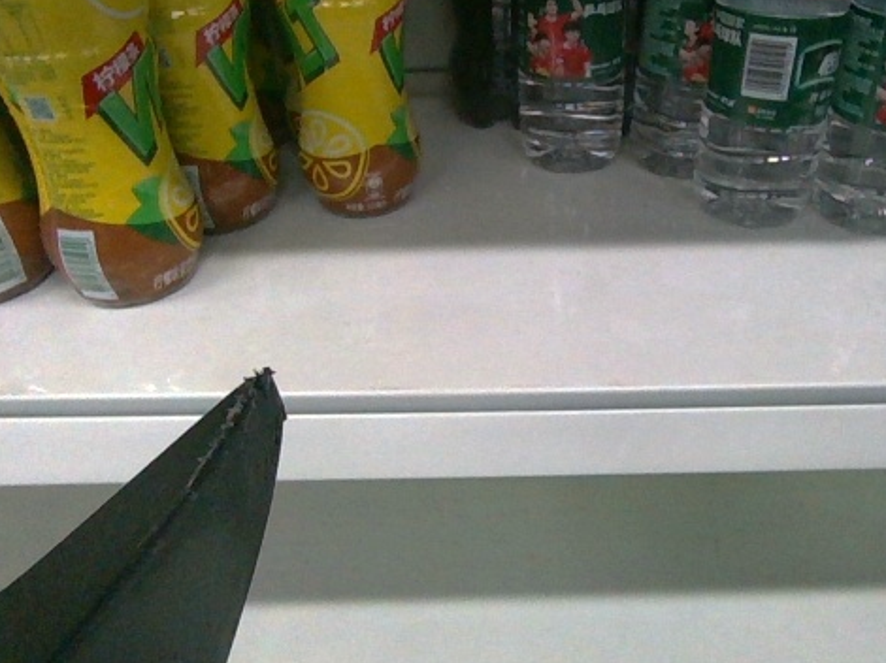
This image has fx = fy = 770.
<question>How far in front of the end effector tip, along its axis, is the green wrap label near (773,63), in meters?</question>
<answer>It's 0.279 meters.</answer>
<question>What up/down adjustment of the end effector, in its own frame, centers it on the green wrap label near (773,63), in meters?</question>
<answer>Move the gripper 0.041 meters down.</answer>
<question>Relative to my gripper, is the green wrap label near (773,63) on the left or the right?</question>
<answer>Right, that's it.</answer>
